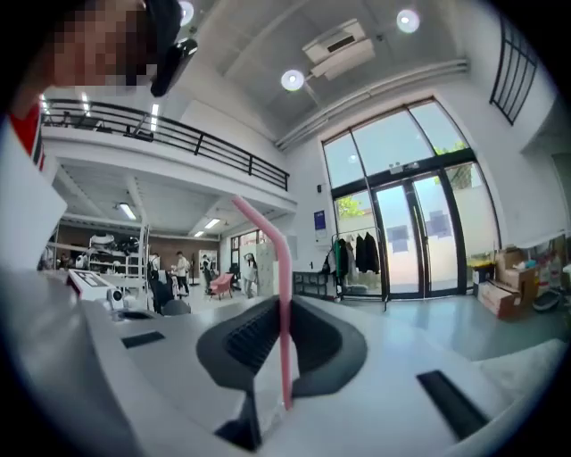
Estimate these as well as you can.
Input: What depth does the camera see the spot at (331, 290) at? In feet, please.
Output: about 8.9 feet
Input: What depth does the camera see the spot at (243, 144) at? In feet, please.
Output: about 10.2 feet
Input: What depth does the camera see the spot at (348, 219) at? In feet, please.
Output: about 9.9 feet
